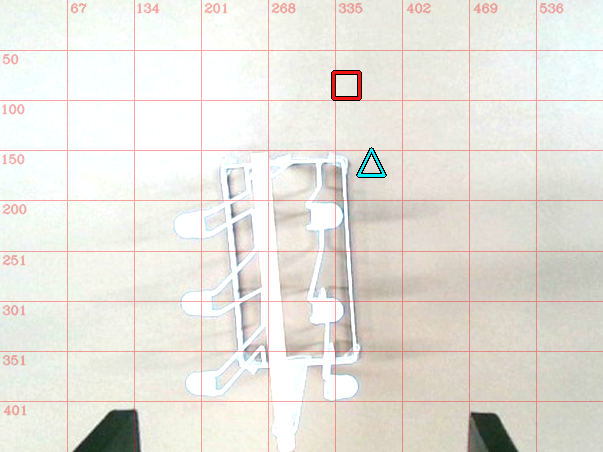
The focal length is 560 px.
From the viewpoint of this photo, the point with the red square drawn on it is 58.7 centimetres away.
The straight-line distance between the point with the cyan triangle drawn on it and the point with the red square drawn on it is 8.5 centimetres.
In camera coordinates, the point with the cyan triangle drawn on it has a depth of 59.7 centimetres.
